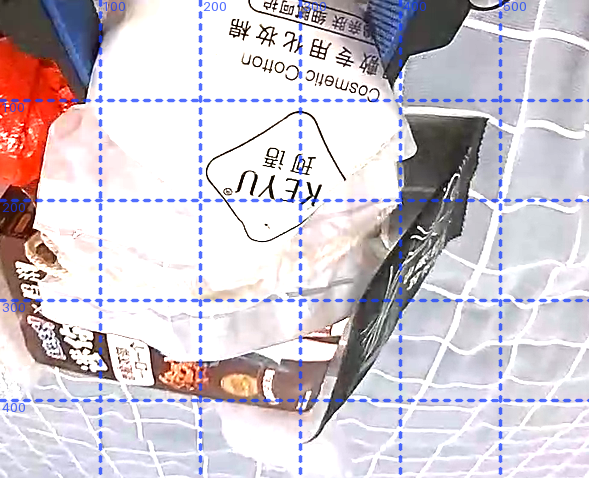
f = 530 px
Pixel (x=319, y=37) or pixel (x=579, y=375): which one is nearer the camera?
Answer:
pixel (x=319, y=37)
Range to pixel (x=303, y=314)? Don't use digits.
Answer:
fourteen centimetres
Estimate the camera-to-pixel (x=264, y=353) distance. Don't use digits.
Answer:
twenty-two centimetres
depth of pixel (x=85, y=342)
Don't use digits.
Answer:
twenty-three centimetres
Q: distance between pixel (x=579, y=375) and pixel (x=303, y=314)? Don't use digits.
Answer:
twenty-six centimetres
